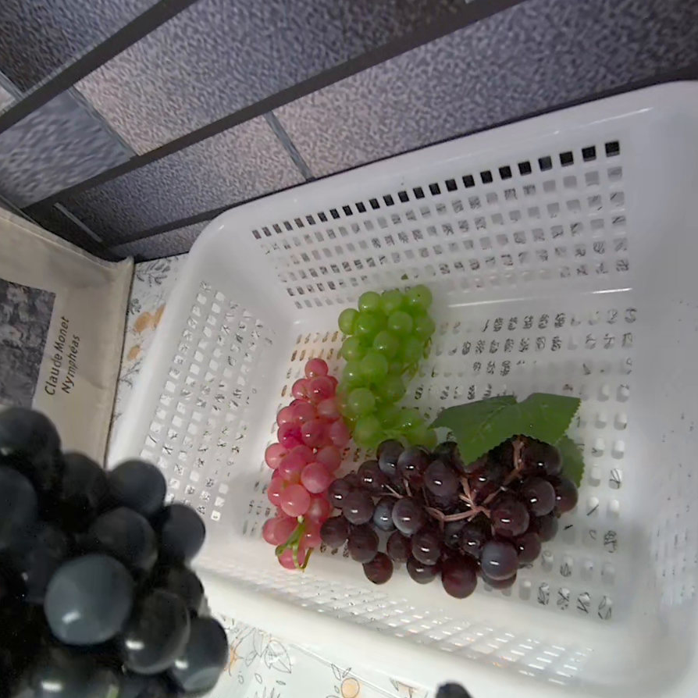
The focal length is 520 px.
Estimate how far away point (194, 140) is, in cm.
50.7
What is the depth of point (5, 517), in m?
0.12
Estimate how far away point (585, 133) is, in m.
0.27
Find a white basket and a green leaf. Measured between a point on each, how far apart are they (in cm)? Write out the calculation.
White basket: pixel (580, 225), depth ≈ 31.4 cm
Green leaf: pixel (482, 423), depth ≈ 26.7 cm
Gap in the image plane ≈ 13.4 cm
Depth gap = 31.4 - 26.7 = 4.7 cm
Total distance = sqrt(gap in the image plane^2 + depth gap^2) = sqrt(13.4^2 + 4.7^2) = 14.2 cm
